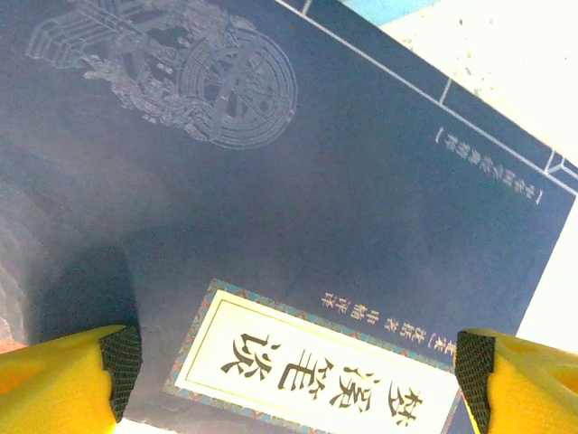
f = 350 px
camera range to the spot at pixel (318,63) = 105 mm
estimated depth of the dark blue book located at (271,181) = 106 mm
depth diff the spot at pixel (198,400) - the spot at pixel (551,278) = -36 mm
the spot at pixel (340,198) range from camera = 111 mm
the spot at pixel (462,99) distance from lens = 119 mm
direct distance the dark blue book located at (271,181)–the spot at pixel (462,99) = 72 mm
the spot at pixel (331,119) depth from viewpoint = 108 mm
